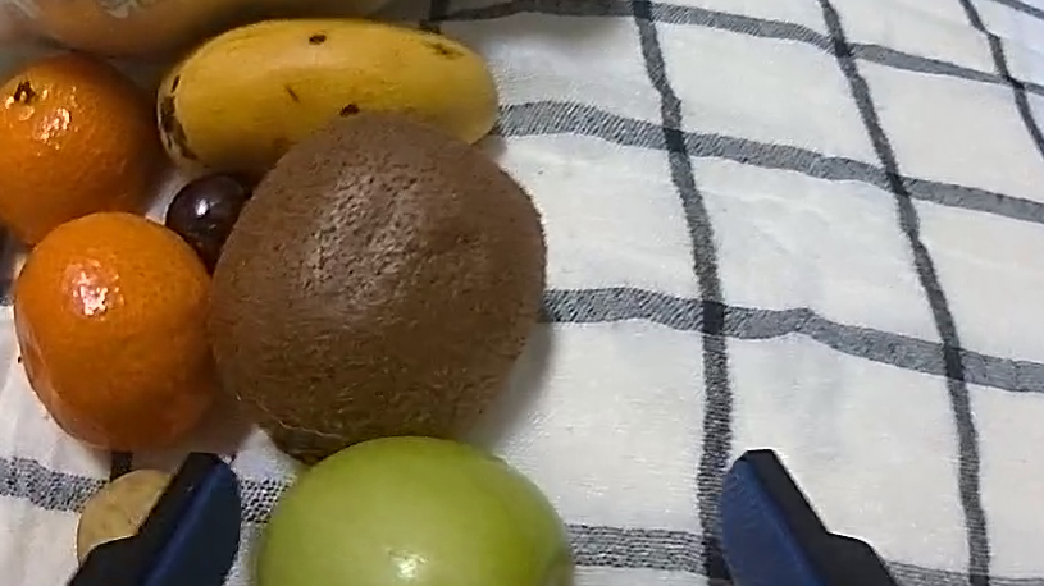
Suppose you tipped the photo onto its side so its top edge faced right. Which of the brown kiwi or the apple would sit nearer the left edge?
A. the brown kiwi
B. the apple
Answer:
B.
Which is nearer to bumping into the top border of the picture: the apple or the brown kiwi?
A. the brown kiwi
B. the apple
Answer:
A.
